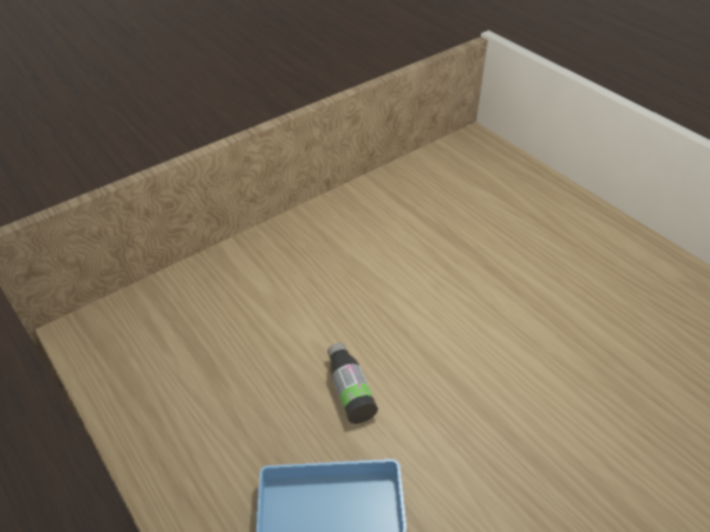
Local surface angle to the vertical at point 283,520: 90°
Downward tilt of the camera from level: 45°
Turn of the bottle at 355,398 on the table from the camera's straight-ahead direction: 19°
